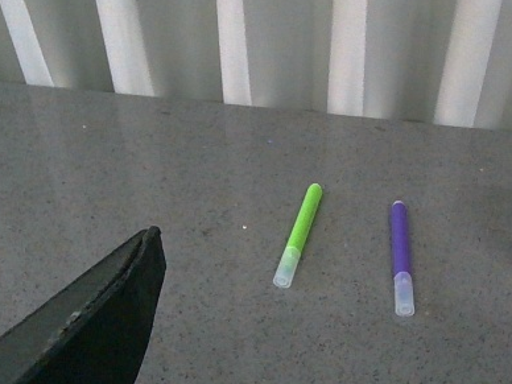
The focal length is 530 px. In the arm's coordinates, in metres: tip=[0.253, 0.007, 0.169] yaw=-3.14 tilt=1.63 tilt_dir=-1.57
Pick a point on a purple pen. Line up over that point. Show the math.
Purple pen: at (404, 290)
Spot straight below the gripper: below the picture
Gap right in the picture: about 0.069 m
Gap up in the picture: about 0.256 m
Picture right, in the arm's axes = (cos(yaw), sin(yaw)) = (cos(-3.14), sin(-3.14)) = (-1.000, -0.002)
Picture up, in the arm's axes = (-sin(yaw), cos(yaw)) = (0.002, -1.000)
Move = gap right * picture right + gap up * picture up = 0.069 * (-1.000, -0.002) + 0.256 * (0.002, -1.000) = (-0.068, -0.256) m
New position = tip + move = (0.253, 0.007) + (-0.068, -0.256) = (0.185, -0.249) m
Distance to move = sqrt((-0.068)^2 + (-0.256)^2) = 0.265 m
Lined up already (within 0.02 m)? 0.265 >= 0.02, so no
